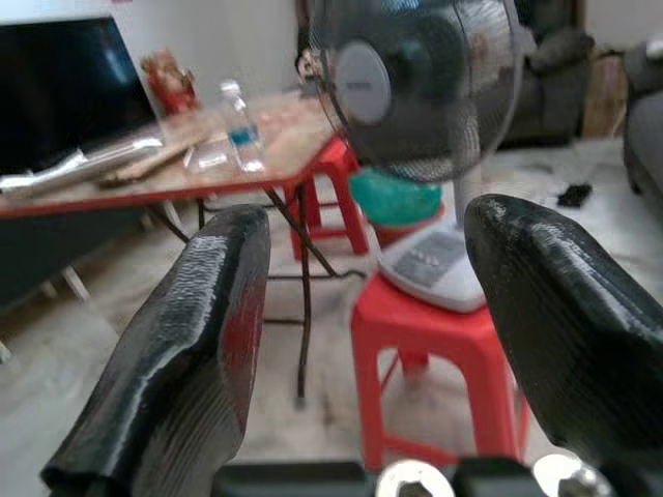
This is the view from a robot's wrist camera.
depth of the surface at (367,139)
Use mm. 682 mm
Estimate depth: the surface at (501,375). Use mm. 688 mm
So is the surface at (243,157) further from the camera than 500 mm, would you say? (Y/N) Y
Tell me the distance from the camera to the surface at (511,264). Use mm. 75 mm
